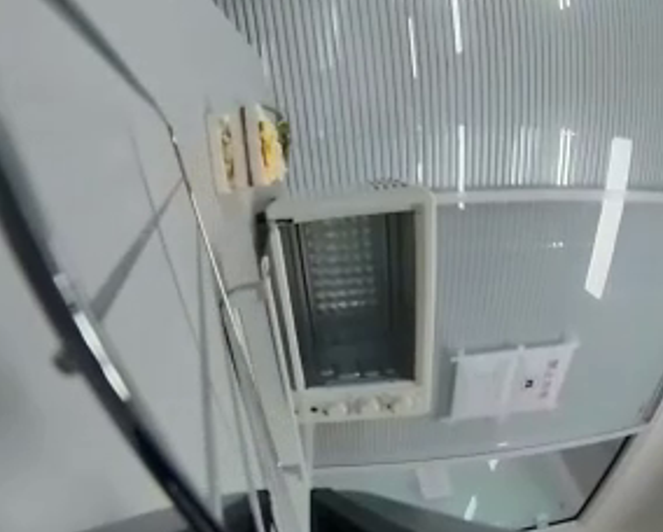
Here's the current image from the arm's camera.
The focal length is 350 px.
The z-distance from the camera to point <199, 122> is 334 mm.
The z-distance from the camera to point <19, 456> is 88 mm.
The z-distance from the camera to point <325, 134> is 884 mm.
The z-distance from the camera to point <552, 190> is 937 mm.
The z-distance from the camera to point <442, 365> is 1156 mm.
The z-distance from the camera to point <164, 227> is 242 mm.
